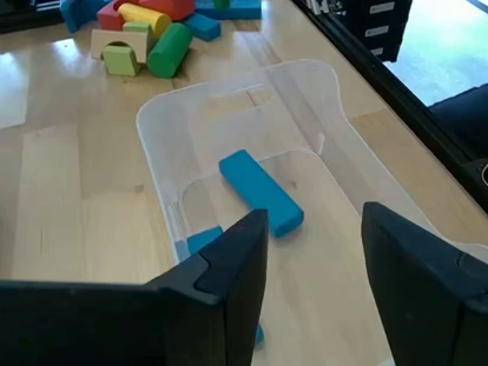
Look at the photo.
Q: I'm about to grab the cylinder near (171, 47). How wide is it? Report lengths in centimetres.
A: 3 centimetres.
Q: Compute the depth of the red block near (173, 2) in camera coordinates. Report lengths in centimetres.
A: 43 centimetres.
